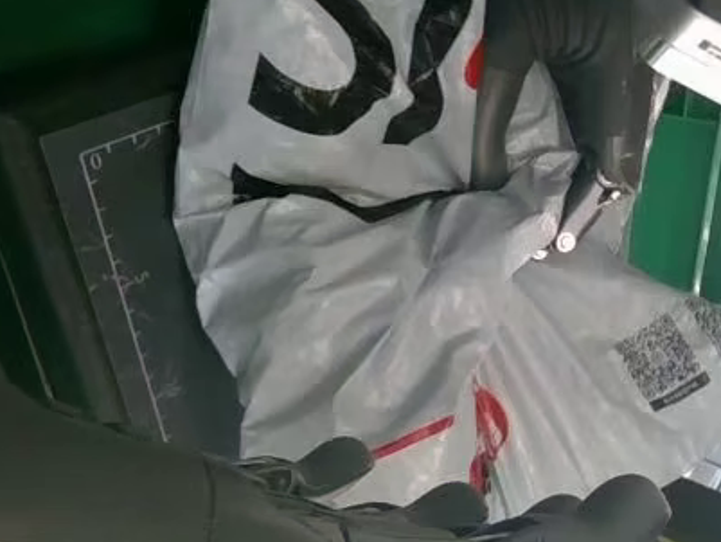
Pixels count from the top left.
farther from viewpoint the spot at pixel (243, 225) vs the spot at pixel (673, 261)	The spot at pixel (673, 261).
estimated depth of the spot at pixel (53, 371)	29.8cm.
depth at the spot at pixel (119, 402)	30.1cm.
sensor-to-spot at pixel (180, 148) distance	27.6cm.
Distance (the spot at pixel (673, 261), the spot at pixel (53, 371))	45.5cm.
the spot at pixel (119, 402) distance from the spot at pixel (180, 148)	9.9cm.
